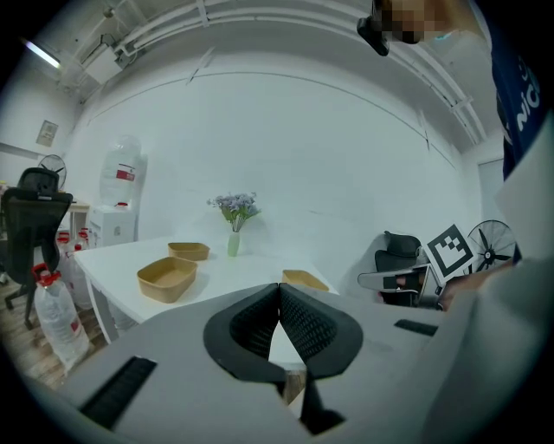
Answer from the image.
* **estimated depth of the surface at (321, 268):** 0.781 metres
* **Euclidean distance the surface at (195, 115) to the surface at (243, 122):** 0.418 metres
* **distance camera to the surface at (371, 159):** 0.792 metres
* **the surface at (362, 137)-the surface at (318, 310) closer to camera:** The surface at (318, 310)
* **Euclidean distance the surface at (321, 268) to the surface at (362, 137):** 1.001 metres
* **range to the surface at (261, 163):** 0.760 metres
